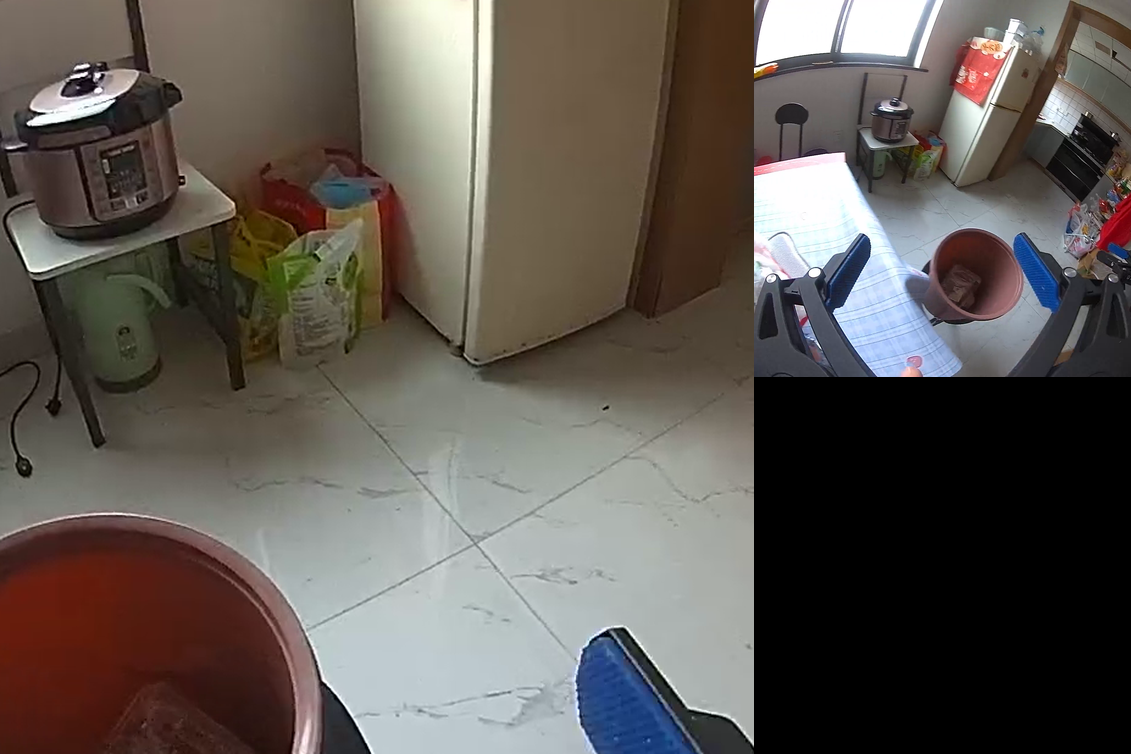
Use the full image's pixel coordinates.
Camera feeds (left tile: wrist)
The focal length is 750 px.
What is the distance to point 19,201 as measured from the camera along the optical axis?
143.4 centimetres

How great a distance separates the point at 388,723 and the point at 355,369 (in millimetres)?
800

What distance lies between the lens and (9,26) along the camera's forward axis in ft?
4.04

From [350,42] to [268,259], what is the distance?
1.984 feet

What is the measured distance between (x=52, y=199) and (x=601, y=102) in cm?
102.8

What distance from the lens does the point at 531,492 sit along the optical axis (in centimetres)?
136.0

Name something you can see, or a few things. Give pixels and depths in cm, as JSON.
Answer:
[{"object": "cream refrigerator", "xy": [554, 101], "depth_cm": 127.9}, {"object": "reddish-brown bin", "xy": [91, 734], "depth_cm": 46.5}, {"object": "pressure cooker", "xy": [103, 155], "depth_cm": 112.0}]

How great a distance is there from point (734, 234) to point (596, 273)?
81.3 centimetres

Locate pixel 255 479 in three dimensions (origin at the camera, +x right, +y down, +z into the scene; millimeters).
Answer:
(-226, 190, 1383)

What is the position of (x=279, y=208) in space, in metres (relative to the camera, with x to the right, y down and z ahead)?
(-0.211, -0.376, 1.629)

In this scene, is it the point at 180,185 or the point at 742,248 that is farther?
the point at 742,248

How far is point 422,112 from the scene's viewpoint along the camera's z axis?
1404 mm

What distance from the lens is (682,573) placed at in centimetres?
121.3

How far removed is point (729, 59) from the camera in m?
1.42

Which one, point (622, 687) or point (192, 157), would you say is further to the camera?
point (192, 157)

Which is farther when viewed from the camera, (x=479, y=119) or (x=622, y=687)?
(x=479, y=119)

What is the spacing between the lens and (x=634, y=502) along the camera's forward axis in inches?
52.58

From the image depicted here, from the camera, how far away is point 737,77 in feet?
4.78
